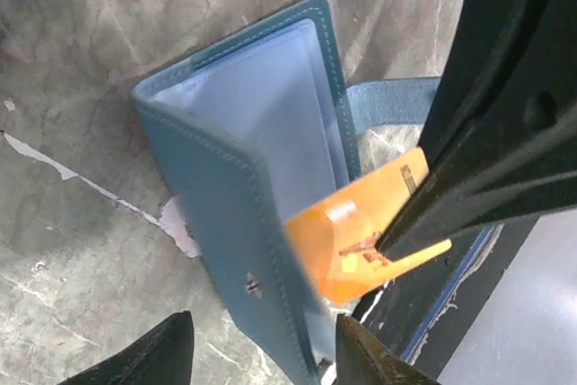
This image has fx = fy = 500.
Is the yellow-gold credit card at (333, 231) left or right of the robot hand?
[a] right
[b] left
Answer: [a]
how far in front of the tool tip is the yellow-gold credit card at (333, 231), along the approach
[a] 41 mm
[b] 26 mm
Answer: [b]
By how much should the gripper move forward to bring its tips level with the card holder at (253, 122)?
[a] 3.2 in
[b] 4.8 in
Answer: [a]
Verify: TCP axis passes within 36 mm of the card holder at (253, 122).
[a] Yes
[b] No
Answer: [a]
